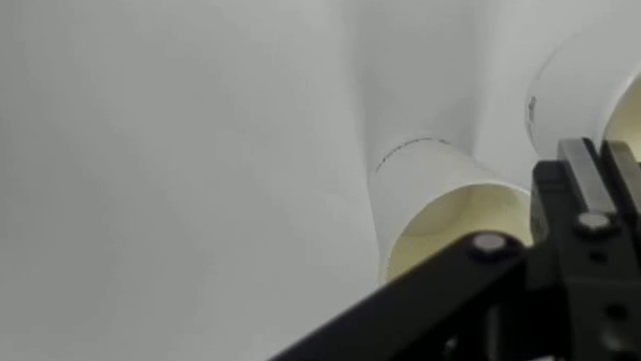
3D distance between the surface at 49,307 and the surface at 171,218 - 6.6 cm
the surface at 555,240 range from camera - 12.5 cm
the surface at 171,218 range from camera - 38.0 cm
